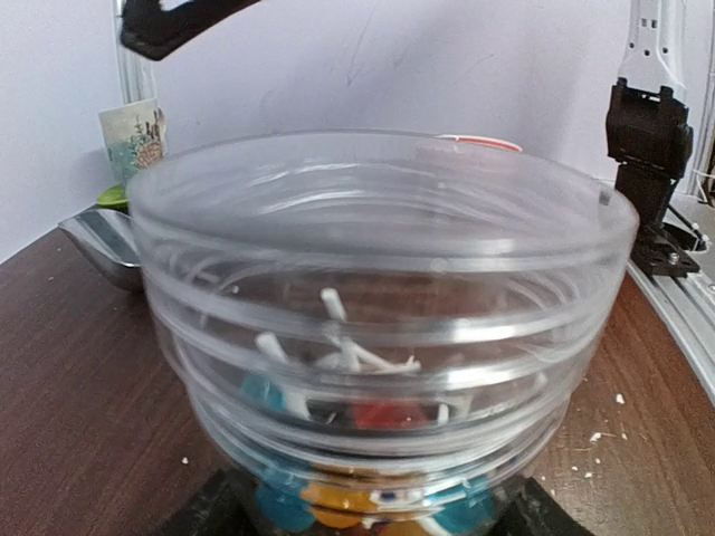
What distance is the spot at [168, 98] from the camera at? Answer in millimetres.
563
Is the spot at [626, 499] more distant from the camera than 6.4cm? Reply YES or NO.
YES.
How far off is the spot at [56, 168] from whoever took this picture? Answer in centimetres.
42.3
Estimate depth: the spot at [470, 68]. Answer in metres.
0.477
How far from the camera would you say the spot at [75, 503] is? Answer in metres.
0.113
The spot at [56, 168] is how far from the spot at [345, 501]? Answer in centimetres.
63.1
